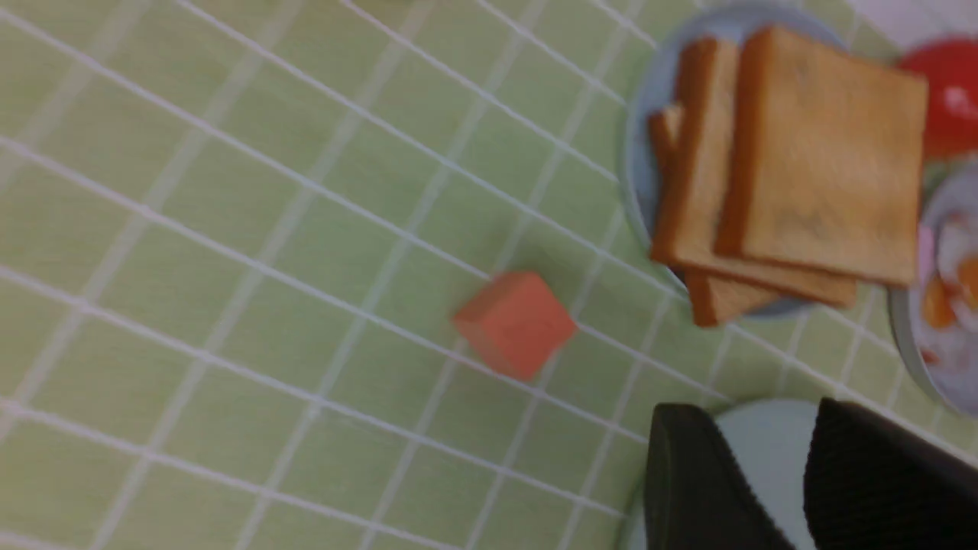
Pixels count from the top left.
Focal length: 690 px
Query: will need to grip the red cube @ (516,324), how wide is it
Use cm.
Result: ~4.7cm.
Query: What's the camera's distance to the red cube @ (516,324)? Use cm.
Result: ~29.5cm.
